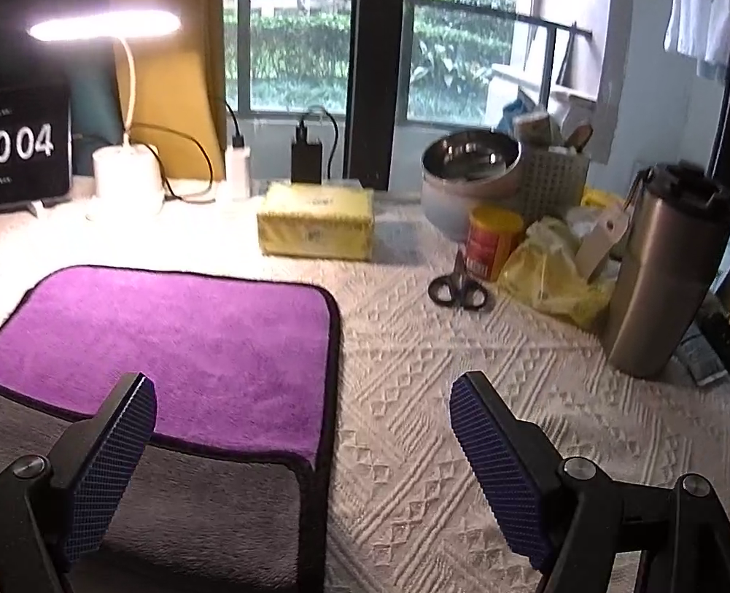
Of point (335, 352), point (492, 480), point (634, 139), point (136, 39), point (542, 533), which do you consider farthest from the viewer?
point (634, 139)

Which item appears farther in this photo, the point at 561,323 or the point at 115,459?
the point at 561,323

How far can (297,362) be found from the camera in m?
0.330

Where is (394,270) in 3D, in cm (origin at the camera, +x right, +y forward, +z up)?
(3.0, 46.2, 2.6)

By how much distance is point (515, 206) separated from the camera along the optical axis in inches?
19.27

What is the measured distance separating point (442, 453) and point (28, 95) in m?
0.675

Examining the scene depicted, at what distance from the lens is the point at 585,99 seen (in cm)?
191.8

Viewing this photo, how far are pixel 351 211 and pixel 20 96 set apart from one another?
1.675 feet

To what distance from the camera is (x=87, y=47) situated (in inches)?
17.59

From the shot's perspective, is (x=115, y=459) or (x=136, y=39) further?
(x=136, y=39)

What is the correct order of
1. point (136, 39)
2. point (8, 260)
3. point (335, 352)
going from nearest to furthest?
point (335, 352), point (8, 260), point (136, 39)

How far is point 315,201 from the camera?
0.464 metres

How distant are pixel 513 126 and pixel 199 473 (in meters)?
0.500

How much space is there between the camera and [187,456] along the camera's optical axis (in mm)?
241

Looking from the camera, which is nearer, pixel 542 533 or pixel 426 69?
pixel 542 533

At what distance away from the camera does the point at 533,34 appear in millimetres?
1948

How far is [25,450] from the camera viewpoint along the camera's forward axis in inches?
8.33

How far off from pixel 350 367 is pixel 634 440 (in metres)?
0.229

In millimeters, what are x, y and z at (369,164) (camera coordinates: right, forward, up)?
(10, 692, 208)

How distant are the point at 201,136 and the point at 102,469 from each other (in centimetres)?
53.7

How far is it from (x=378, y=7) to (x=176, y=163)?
380mm

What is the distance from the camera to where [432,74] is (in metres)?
2.091

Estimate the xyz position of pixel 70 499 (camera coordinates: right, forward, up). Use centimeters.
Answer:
(-5.1, 6.2, -3.8)
